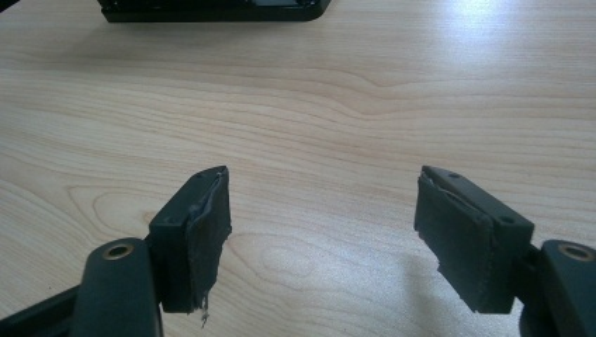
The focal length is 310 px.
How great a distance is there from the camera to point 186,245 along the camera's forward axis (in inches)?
2.62

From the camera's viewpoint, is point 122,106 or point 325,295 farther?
point 122,106

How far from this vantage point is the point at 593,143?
0.140 m

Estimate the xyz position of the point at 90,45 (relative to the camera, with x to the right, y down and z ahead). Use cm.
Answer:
(-22.0, -13.1, 32.3)

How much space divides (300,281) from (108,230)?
0.115 metres

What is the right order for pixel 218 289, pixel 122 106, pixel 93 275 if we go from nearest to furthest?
pixel 93 275 → pixel 218 289 → pixel 122 106

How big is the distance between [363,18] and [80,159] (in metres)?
0.234

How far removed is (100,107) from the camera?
0.248 metres

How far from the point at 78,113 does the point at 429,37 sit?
27.9 centimetres

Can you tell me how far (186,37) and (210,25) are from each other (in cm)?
2.5

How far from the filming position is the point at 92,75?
283 millimetres

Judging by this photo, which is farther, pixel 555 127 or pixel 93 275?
pixel 555 127

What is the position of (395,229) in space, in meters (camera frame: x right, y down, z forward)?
(0.044, 0.028, 0.137)

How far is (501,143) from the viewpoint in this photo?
0.492ft

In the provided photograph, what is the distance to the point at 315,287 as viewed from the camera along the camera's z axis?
0.425 feet

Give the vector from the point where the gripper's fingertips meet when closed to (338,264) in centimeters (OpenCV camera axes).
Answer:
(0.9, 3.6, 2.1)

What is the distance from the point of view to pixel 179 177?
18.4 cm

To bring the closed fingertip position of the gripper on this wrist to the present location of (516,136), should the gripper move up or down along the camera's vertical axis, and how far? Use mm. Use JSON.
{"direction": "up", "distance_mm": 22}

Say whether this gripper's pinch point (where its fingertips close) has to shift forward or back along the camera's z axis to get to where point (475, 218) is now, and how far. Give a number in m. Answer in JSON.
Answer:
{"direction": "back", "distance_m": 0.042}

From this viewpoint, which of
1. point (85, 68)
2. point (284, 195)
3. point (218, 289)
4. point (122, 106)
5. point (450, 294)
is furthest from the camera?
point (85, 68)

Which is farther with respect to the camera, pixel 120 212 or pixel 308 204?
pixel 120 212

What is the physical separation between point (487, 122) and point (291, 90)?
117 mm

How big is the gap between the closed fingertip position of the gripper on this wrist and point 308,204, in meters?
0.043

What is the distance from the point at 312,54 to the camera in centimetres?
22.6

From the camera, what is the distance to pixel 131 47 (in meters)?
0.300

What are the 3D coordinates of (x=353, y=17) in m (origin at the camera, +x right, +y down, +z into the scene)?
(0.045, -0.120, 0.243)

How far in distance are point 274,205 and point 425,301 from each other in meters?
0.080
